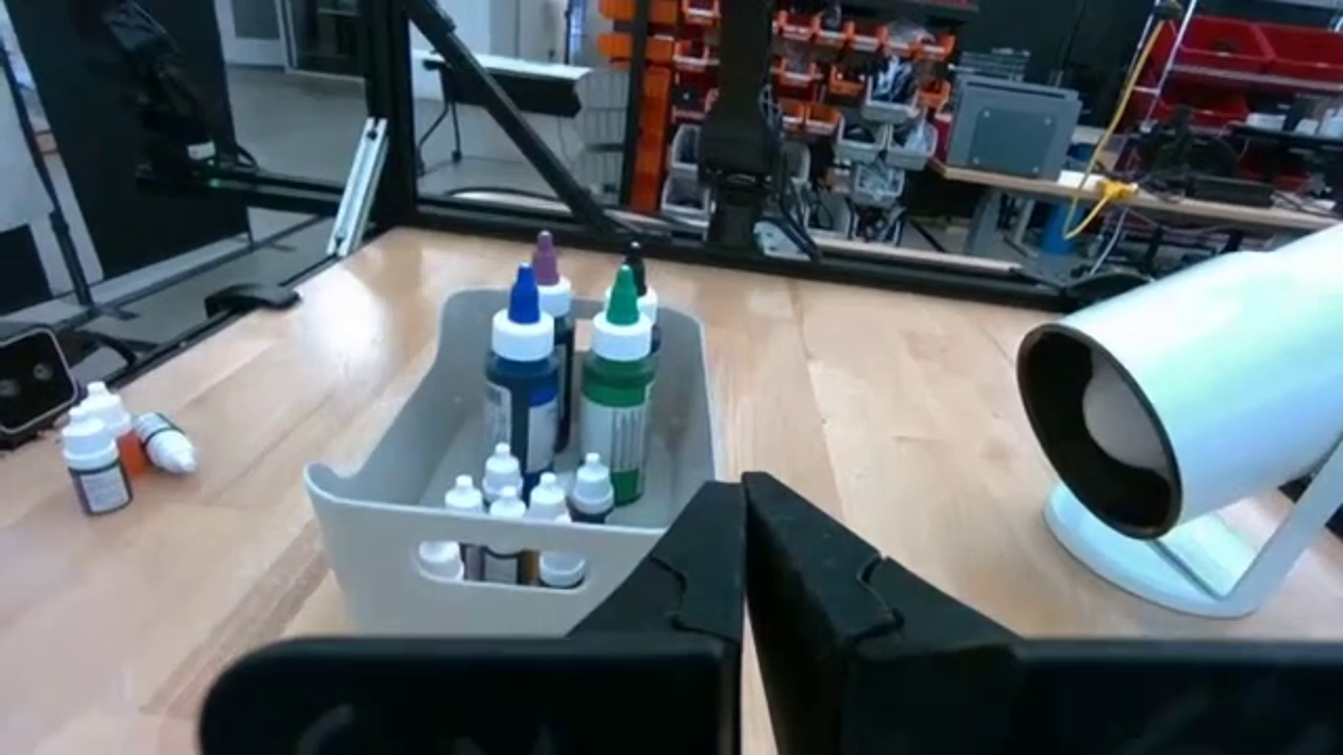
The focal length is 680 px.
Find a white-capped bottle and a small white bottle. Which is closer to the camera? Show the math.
White-capped bottle: at (510, 563), depth ≈ 22.3 cm
Small white bottle: at (95, 468), depth ≈ 29.3 cm
Compare the depths: 22.3 < 29.3
Closer: white-capped bottle
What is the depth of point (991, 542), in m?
0.36
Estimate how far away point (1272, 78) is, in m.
3.32
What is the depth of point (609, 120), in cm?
253.7
